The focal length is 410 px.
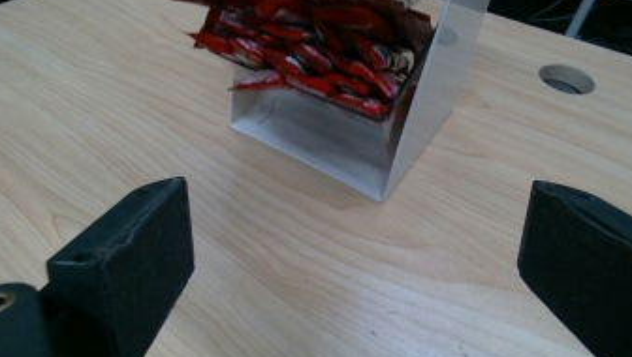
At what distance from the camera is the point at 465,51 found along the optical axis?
11.34 inches

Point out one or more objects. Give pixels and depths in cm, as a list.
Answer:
- red packets (318,32): 21.6 cm

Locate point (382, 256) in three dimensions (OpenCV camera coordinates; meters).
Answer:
(0.040, 0.047, 0.246)

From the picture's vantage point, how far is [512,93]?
1.185ft

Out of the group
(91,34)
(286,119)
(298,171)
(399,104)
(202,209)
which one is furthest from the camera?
(91,34)

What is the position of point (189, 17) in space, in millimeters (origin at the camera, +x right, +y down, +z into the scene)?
(-135, -171, 439)

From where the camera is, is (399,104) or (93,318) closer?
(93,318)

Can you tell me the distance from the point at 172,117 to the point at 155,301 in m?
0.276

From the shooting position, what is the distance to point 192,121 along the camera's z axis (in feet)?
1.074

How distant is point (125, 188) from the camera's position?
0.278 meters

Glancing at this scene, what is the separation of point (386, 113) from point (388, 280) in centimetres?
9.6

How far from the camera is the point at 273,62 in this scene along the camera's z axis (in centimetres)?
21.9

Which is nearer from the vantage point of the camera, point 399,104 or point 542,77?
point 399,104

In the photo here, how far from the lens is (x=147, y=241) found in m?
0.074

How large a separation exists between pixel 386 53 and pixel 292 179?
0.368 feet

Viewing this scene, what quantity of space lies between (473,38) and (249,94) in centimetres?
17.1

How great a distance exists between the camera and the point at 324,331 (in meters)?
0.214

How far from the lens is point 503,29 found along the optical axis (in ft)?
1.441
